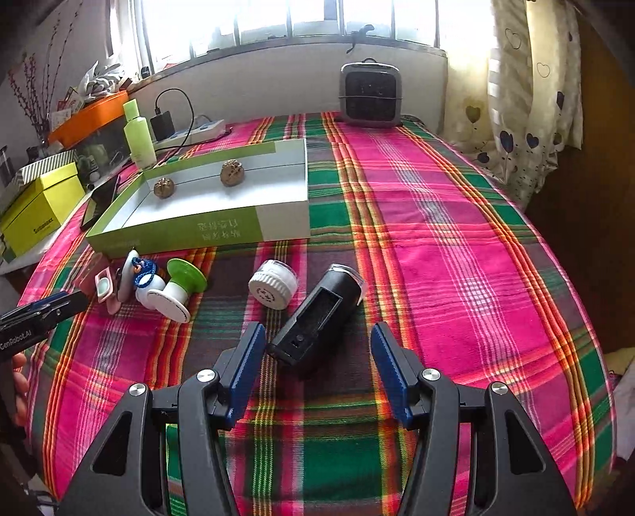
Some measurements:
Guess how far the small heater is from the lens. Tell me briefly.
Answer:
35.7 cm, roughly.
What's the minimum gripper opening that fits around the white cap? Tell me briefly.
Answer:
About 2.6 cm, judging by the image.
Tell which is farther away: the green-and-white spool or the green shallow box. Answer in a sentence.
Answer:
The green shallow box is further.
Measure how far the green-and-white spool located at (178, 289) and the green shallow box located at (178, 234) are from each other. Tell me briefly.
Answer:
Around 6.5 cm, point to point.
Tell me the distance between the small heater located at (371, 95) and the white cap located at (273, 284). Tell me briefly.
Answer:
Best guess: 41.1 cm.
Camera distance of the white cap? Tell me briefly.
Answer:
Approximately 13.5 cm.
